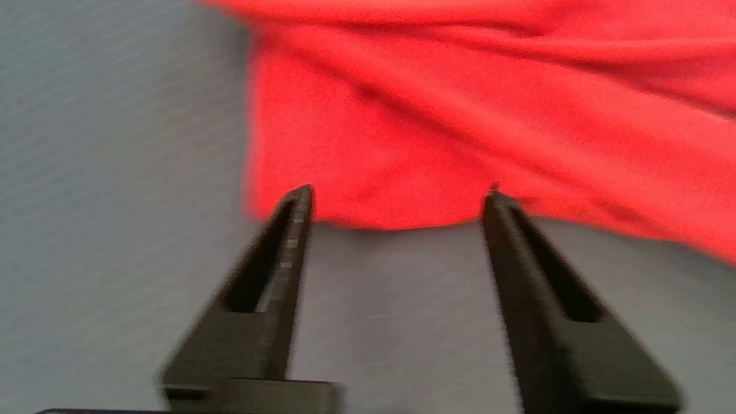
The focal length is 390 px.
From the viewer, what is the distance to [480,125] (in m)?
0.166

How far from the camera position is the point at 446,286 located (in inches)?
6.63

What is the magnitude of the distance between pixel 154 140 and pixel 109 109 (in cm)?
2.7

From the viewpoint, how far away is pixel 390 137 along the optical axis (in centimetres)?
17.6

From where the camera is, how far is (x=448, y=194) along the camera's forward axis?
0.171 m

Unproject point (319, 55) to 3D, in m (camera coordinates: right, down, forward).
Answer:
(-0.022, -0.069, 0.175)

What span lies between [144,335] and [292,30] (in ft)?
0.481

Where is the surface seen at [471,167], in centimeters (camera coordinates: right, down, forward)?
(4.6, -1.8, 17.2)

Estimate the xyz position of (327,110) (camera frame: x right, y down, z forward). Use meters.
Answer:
(-0.018, -0.044, 0.177)

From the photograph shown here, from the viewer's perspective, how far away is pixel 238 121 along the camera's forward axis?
0.590ft

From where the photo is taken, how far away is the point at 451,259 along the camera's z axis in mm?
171

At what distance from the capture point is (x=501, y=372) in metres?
0.163

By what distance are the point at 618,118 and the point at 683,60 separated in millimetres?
38

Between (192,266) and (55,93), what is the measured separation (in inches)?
4.25

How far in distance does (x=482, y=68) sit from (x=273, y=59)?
3.83 inches

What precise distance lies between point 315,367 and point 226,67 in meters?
0.145

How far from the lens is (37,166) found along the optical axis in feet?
0.567

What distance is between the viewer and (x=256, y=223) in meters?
0.170
